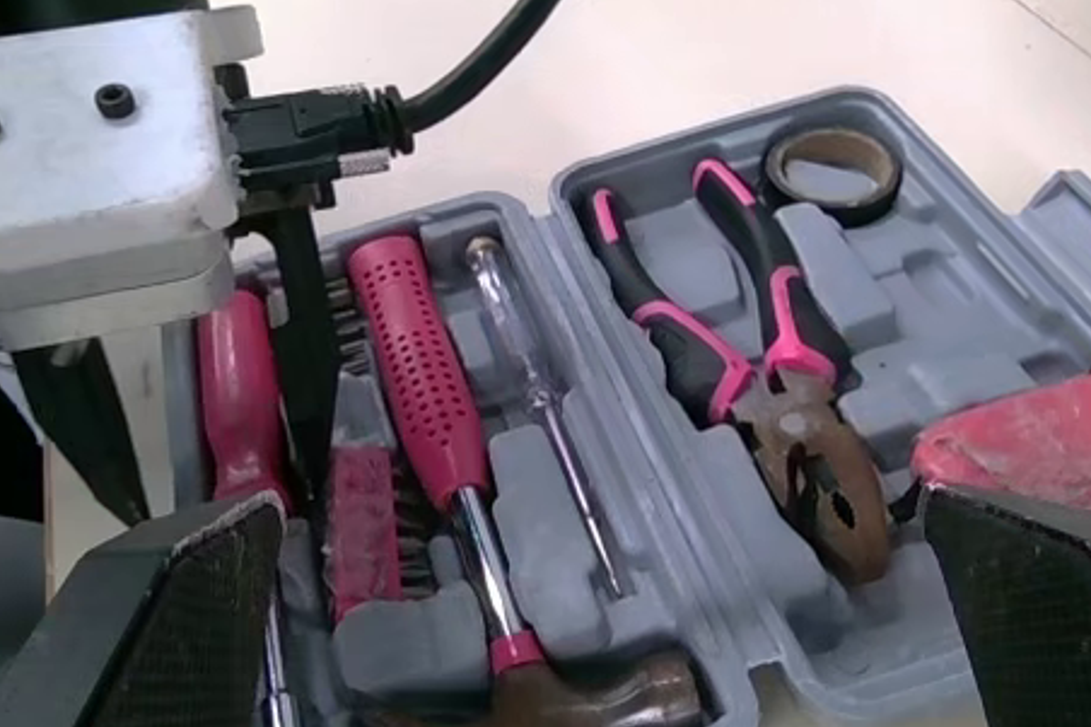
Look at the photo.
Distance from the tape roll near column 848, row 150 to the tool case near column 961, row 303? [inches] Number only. 2.9
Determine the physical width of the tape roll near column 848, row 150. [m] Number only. 0.043
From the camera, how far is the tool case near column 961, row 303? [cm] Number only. 26.9
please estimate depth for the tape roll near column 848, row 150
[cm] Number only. 31.2
